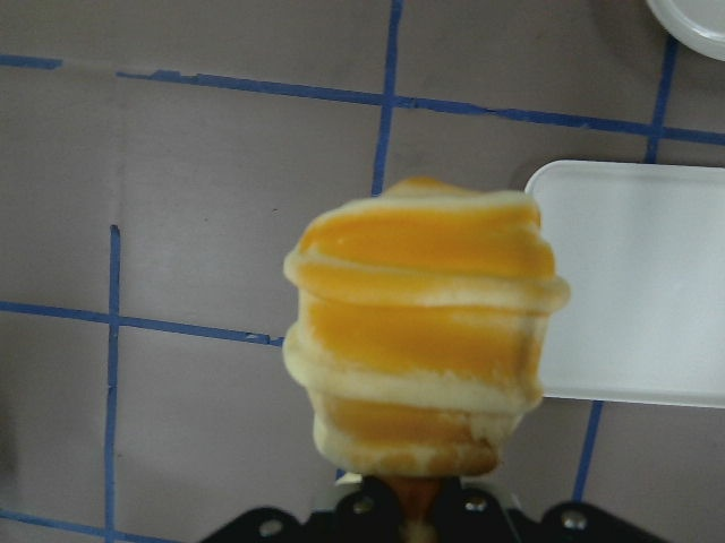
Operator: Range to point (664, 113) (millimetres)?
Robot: Point (664, 113) appears at a camera distance of 457 millimetres.
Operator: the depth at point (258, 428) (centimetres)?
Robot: The z-distance from the camera to point (258, 428) is 53.8 centimetres.
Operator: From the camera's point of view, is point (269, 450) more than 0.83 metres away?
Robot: No
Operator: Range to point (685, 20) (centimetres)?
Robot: Relative to the camera, point (685, 20) sits at a depth of 43.2 centimetres.
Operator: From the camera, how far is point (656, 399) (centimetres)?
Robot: The camera is separated from point (656, 399) by 50.1 centimetres.
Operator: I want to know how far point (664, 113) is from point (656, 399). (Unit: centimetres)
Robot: A string stretched from point (664, 113) to point (656, 399) would measure 26.5 centimetres.
